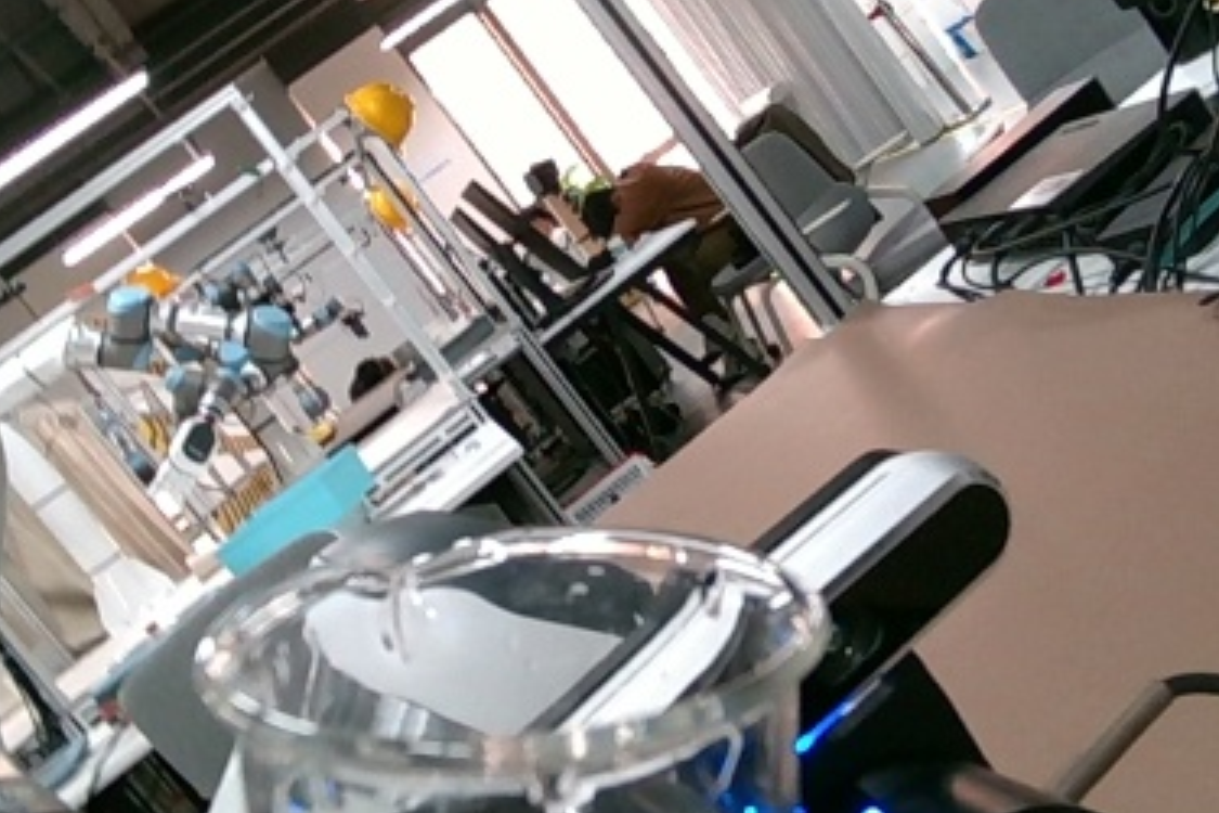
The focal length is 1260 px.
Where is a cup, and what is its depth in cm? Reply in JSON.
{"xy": [518, 743], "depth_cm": 10.3}
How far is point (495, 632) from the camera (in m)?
0.14
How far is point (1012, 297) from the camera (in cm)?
109.0
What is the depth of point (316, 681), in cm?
12.6
